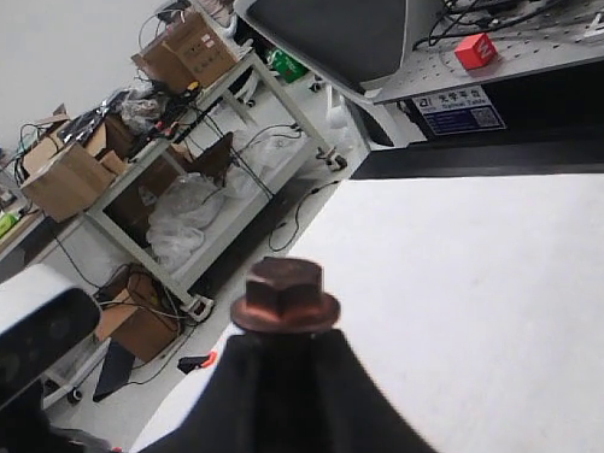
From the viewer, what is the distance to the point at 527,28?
693 mm

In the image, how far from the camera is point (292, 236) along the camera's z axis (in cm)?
214.2

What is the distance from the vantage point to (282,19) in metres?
1.19

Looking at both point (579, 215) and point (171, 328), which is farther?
point (171, 328)

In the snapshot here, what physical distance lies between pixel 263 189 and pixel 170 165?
45.8cm

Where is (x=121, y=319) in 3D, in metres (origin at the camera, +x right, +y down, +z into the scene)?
(-0.648, 0.334, 2.113)

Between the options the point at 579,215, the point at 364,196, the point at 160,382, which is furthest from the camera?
the point at 160,382

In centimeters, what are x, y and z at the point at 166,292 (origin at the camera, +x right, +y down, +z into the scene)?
(-50.4, 24.5, 219.8)

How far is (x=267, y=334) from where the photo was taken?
101 mm

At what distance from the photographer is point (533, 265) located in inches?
20.19

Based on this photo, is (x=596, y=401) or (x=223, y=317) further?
(x=223, y=317)

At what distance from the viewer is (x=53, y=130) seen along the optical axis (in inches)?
97.05

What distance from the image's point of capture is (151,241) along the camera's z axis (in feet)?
7.46

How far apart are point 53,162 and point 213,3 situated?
1.29 metres

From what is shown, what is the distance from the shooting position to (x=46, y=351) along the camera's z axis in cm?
17.7

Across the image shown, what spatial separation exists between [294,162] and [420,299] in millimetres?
1726

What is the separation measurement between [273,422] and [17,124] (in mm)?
3314

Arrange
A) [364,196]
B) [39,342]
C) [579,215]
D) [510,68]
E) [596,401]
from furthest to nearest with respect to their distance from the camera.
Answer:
[364,196], [510,68], [579,215], [596,401], [39,342]

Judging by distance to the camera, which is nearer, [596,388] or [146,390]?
[596,388]

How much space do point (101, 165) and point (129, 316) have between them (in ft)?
1.79

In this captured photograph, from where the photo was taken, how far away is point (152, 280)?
87.90 inches

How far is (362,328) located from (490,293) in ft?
0.43

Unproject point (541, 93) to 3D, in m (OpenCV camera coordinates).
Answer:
(0.255, -0.142, 0.635)
